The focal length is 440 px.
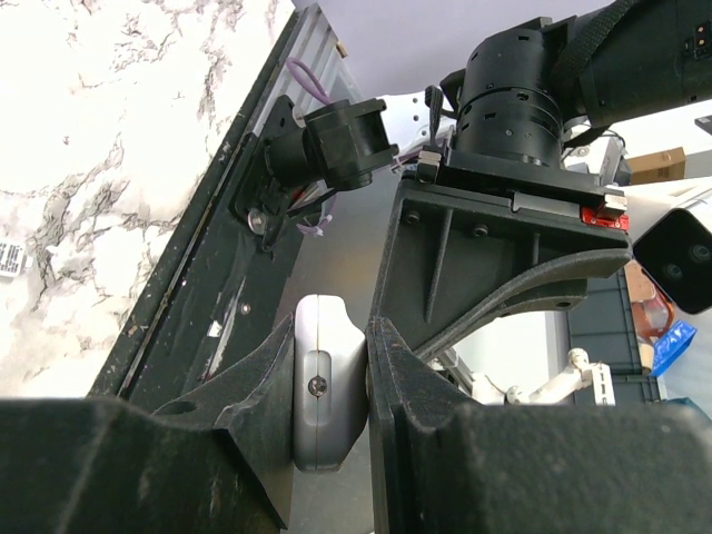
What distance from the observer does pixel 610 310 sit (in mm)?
2157

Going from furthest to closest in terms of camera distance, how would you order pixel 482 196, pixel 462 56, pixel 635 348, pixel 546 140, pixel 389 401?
pixel 635 348 > pixel 462 56 > pixel 546 140 > pixel 482 196 > pixel 389 401

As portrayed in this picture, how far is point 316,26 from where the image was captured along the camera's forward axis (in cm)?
65.5

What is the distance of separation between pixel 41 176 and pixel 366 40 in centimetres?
54.5

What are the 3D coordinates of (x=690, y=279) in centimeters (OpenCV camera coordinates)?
(14.9, 0.3, 19.4)

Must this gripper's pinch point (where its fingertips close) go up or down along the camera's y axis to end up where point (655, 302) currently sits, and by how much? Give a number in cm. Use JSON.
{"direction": "down", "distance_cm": 13.0}

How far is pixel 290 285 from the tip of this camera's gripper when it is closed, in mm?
380

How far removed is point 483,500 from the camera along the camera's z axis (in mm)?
30

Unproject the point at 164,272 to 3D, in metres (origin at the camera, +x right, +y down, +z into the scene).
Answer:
(-0.172, 0.000, 0.382)

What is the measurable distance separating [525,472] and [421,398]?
47mm

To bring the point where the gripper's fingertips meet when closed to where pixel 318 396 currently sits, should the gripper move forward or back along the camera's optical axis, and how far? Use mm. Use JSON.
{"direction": "back", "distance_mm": 67}

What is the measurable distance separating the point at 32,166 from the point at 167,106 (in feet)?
0.460

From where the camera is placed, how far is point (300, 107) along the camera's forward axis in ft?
1.942

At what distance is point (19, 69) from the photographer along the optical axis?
298 millimetres

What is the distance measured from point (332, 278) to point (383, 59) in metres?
0.384

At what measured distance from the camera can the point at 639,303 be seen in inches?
86.13

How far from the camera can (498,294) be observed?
17.6 centimetres

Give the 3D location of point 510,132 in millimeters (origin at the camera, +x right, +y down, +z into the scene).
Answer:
(71, -66, 204)

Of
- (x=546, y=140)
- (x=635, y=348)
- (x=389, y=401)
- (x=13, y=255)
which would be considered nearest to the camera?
(x=389, y=401)

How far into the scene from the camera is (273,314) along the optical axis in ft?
1.593

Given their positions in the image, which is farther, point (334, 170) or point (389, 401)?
point (334, 170)

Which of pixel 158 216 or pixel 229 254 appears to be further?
pixel 229 254

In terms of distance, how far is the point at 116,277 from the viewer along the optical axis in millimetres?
338

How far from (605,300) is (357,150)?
2164 millimetres

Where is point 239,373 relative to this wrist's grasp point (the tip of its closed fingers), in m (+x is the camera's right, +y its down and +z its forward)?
(-0.019, 0.003, -0.056)

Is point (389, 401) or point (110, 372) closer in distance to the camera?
point (389, 401)

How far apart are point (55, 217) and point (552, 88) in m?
0.330
